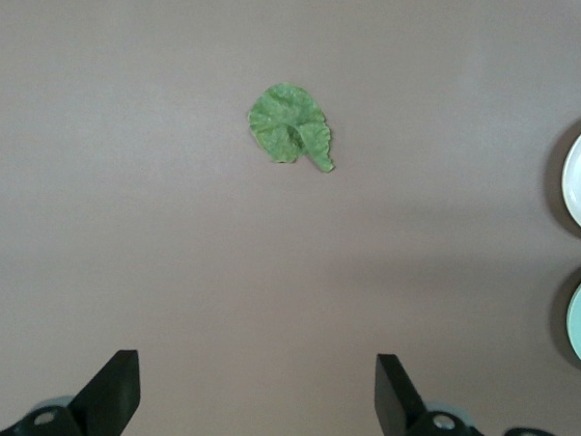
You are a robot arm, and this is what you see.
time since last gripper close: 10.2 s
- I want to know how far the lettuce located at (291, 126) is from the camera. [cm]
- Maybe 59.4 cm.
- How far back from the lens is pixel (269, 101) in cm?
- Looks like 59.1 cm.
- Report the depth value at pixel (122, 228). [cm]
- 62.0 cm or so.
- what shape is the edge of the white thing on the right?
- curved, like part of a circle
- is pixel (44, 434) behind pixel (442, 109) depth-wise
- No
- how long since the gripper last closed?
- The gripper last closed 10.2 s ago.
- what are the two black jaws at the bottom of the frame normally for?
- They're gripper fingers, used to grasp and hold objects.
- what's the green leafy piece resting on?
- a plain greyish-beige surface
